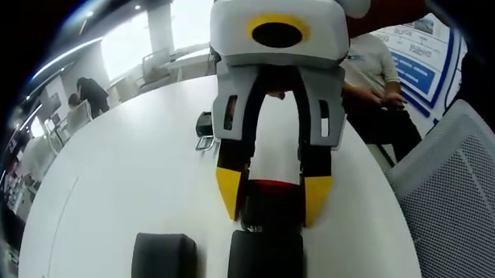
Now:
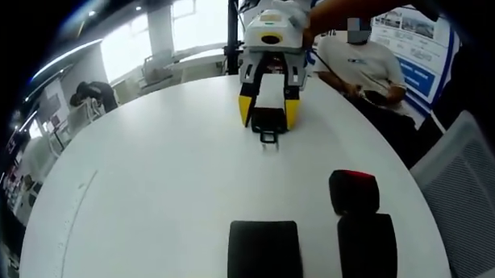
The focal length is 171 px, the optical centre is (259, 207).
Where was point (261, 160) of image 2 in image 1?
[192, 166]
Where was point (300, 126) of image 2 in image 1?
hidden
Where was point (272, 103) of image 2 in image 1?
hidden
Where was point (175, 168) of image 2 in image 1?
[127, 175]
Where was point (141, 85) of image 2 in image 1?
[139, 84]
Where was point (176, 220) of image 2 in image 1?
[117, 222]
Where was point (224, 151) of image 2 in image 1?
[166, 158]
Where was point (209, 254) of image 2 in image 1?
[131, 253]
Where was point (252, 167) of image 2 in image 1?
[182, 173]
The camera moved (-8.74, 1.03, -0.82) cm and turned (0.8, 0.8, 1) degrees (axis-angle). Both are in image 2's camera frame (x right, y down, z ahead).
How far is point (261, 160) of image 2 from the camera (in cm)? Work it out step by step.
In image 1: (192, 166)
Lens distortion: too large to triangulate
Depth: about 20.1 cm
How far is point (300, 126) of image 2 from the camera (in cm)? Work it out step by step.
In image 1: hidden, so can't triangulate
Depth: about 25.1 cm
